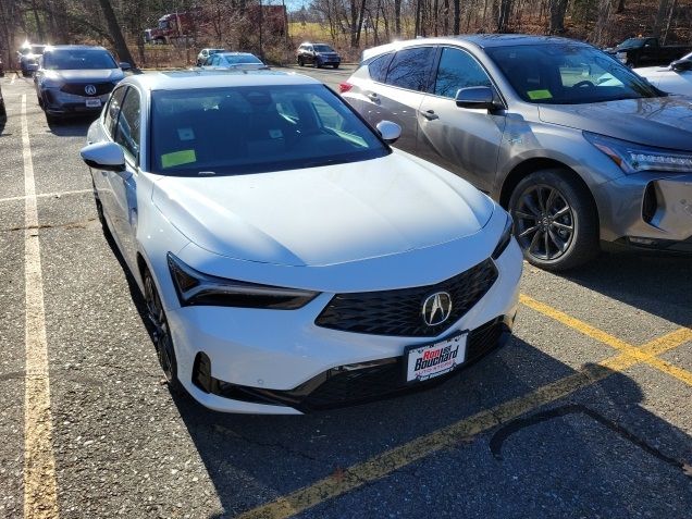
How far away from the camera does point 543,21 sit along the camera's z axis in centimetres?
4189

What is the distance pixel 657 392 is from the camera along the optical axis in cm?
288

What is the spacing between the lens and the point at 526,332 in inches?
138

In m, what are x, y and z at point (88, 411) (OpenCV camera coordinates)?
(-1.26, 0.74, 2.76)

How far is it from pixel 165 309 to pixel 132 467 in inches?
26.9

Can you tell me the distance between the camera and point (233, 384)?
2.31 metres

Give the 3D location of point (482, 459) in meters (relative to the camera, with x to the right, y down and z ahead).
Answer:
(0.59, 0.87, 2.46)

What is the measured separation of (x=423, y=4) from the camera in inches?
1607

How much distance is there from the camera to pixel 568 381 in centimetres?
299

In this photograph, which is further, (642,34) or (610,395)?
(642,34)

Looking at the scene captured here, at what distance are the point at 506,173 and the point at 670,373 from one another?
197 centimetres

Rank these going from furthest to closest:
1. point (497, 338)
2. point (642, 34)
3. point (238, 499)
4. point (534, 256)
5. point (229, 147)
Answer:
point (642, 34) → point (534, 256) → point (229, 147) → point (497, 338) → point (238, 499)

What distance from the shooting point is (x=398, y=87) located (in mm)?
5612

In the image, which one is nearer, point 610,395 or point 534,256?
point 610,395

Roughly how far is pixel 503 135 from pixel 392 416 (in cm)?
262

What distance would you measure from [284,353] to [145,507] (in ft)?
2.70

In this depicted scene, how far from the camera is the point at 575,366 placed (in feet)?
10.3

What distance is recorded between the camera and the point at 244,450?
2520 mm

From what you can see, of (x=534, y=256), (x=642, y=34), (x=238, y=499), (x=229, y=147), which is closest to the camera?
(x=238, y=499)

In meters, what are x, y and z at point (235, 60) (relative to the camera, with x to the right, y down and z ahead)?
(-4.45, -8.02, 22.76)

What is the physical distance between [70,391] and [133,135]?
159 centimetres

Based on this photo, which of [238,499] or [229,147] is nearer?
[238,499]

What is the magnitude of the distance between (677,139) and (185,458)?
138 inches
